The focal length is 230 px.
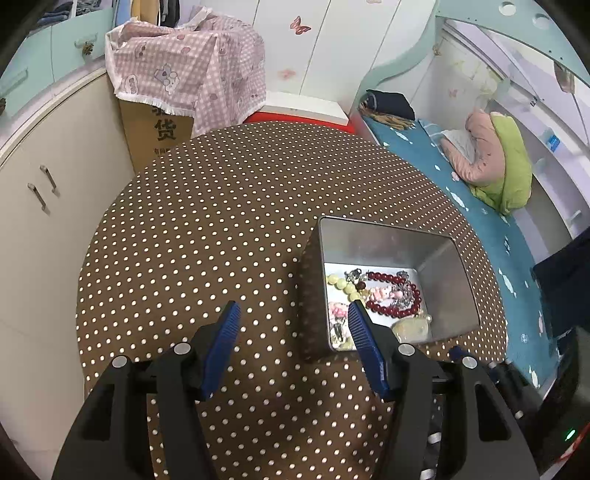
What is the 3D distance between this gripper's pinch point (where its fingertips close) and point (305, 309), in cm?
4.4

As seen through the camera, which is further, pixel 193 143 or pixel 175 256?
pixel 193 143

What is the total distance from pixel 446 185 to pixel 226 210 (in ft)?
3.885

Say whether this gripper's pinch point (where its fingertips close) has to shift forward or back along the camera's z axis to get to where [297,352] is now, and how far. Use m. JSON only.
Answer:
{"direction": "forward", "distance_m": 0.040}

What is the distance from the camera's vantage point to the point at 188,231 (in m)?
0.210

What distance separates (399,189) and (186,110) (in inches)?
28.49

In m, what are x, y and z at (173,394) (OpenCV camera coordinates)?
(-0.037, 0.044, 0.050)

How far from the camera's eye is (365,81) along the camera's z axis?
3.889 feet

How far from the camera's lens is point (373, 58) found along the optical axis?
104.5cm

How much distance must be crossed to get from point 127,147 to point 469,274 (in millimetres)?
1252

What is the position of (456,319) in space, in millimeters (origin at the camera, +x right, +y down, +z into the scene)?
(149, 66, 166)

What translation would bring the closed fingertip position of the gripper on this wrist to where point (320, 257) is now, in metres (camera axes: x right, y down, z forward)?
(0.016, -0.029, 0.014)

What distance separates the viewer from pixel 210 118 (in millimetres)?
668

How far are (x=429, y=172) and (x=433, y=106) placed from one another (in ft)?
2.748

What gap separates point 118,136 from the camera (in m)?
0.663

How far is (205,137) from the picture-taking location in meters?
0.300

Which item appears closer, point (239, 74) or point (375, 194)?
point (375, 194)

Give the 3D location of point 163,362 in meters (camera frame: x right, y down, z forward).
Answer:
(-0.047, 0.040, 0.063)

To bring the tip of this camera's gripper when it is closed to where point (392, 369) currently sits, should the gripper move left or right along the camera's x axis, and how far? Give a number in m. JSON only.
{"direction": "right", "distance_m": 0.034}

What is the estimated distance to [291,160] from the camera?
30.4 centimetres

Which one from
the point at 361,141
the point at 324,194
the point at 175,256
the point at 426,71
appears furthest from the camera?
the point at 426,71

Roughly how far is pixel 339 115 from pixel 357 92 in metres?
0.326

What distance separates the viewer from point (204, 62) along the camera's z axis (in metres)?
0.509

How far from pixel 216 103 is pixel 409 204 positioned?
69.2cm

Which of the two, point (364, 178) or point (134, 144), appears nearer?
point (364, 178)

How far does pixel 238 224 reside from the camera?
22.7cm

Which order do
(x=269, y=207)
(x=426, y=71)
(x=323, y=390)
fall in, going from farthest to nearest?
(x=426, y=71), (x=269, y=207), (x=323, y=390)
